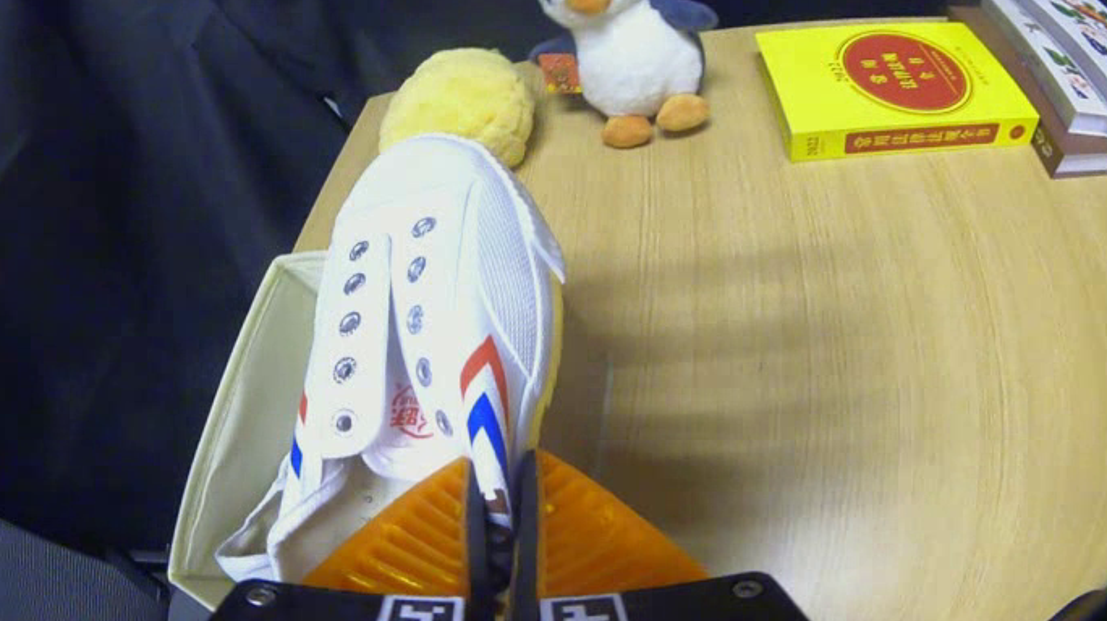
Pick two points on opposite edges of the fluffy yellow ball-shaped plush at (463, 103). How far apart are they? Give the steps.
Physical span: about 14.2 cm
Edge pixels: (392, 96), (535, 112)
Span in the image = sqrt((535 - 392)^2 + (112 - 96)^2) = 144 px
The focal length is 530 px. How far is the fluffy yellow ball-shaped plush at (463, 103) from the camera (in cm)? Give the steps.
Distance = focal length * physical span / span in the image = 530 * 14.2 / 144 = 52.3 cm
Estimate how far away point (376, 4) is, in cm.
79.3
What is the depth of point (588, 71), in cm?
47.5
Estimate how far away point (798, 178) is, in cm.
40.0
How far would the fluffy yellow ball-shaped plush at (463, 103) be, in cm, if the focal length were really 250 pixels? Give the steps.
Distance = focal length * physical span / span in the image = 250 * 14.2 / 144 = 24.7 cm
